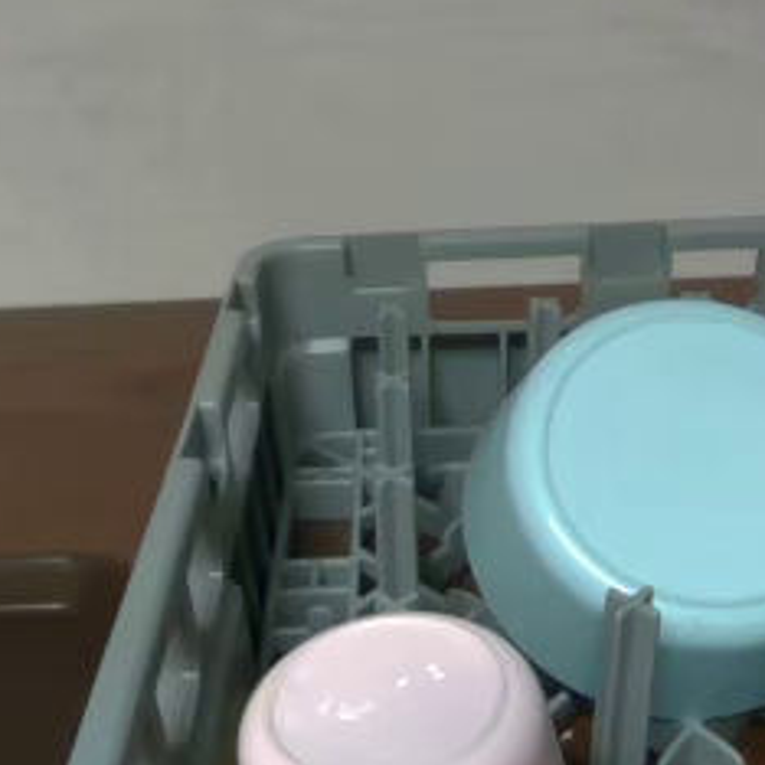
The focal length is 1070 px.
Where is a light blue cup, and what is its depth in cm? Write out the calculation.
Position in the image: (681, 472)
Endpoints: (583, 690), (764, 317)
Size in the image = √((764 − 583)² + (690 − 317)²) = 415 px
Physical size ≈ 11.0 cm
Depth = focal length × physical size ÷ size in the image = 1070 × 11.0 ÷ 415 = 28.4 cm
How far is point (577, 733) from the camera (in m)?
0.28
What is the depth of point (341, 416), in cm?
43.0
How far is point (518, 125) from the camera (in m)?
0.56
